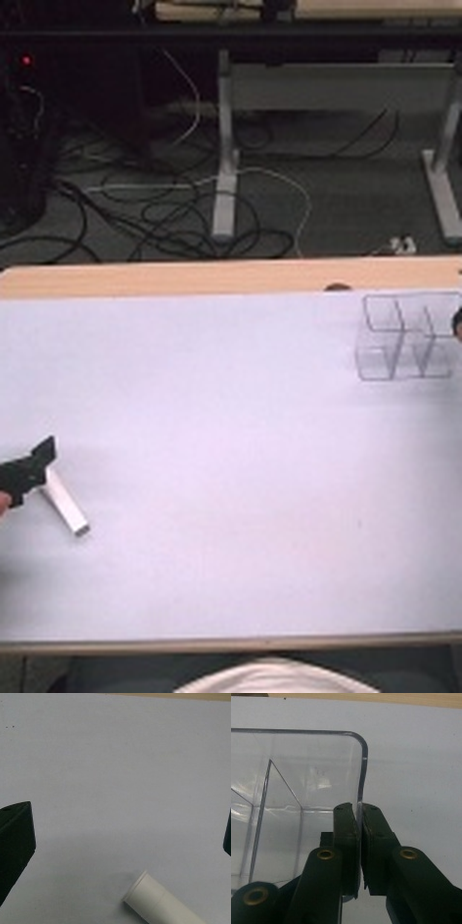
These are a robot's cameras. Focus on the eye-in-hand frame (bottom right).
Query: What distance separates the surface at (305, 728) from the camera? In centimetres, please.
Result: 20.3
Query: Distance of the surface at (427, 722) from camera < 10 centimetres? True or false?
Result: false
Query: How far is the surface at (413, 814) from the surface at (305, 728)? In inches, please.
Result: 5.0
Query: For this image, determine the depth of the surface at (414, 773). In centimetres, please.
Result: 18.8
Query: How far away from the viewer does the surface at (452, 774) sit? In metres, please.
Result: 0.187
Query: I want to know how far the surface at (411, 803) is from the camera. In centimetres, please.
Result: 17.9
